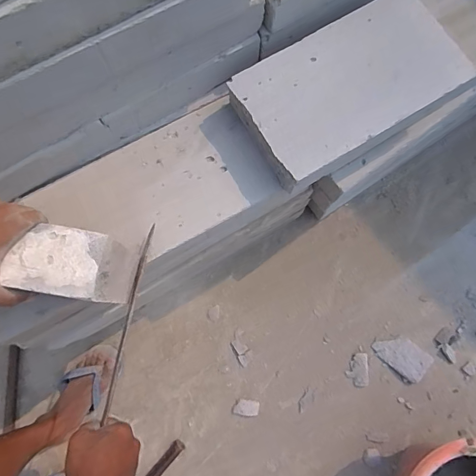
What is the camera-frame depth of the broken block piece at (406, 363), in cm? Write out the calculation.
Edges: (375, 341), (422, 378)
Actual span parallel to the image plane ≈ 14.3 cm
Span in the image = √((422 - 375)² + (378 - 341)²) = 60 px
Focal length ≈ 390 px
Depth = focal length × actual span / span in the image = 390 × 14.3 / 60 = 93.0 cm
